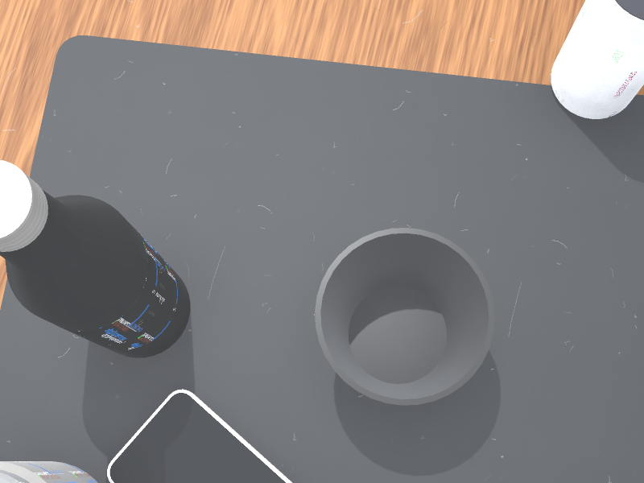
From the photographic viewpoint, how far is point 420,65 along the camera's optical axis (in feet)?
1.873

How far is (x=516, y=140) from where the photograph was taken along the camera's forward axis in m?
0.556

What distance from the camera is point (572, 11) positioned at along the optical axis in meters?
0.576

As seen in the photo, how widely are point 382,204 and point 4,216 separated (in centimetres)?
28.0

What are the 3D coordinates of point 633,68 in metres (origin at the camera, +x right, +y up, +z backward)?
(0.169, 0.094, -0.482)

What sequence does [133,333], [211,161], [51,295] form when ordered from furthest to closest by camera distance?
[211,161] > [133,333] > [51,295]

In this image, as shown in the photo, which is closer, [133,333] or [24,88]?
[133,333]

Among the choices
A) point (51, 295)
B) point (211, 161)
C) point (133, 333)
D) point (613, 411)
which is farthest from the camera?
point (211, 161)

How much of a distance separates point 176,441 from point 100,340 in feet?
0.296

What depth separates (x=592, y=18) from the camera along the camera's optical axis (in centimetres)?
46.6

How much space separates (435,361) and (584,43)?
19.8 centimetres

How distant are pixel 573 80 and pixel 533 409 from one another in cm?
19.4

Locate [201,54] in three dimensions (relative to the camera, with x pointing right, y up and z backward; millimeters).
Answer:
(-78, 122, -578)

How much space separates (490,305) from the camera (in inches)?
17.86

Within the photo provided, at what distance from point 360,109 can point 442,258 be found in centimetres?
13.4

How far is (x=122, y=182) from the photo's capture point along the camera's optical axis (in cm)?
55.8

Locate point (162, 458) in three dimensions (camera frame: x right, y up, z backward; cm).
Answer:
(-9.2, -12.4, -50.9)

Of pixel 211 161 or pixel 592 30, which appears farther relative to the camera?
pixel 211 161

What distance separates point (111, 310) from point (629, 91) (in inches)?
12.56

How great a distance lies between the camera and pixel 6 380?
0.531 m

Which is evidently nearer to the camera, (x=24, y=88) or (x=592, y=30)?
(x=592, y=30)

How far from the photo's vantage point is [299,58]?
575mm

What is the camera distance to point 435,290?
20.28 inches
